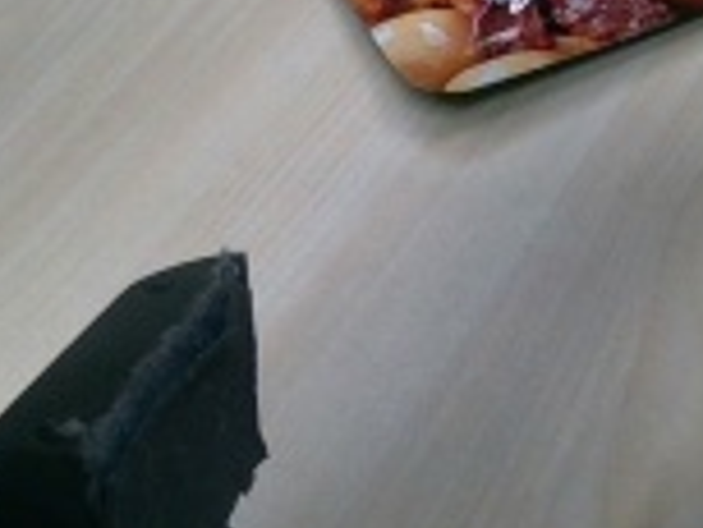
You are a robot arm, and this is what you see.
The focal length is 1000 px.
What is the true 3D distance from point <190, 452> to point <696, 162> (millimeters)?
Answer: around 127 mm
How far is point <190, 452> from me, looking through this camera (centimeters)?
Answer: around 8.3 cm
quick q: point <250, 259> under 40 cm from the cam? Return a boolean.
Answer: true
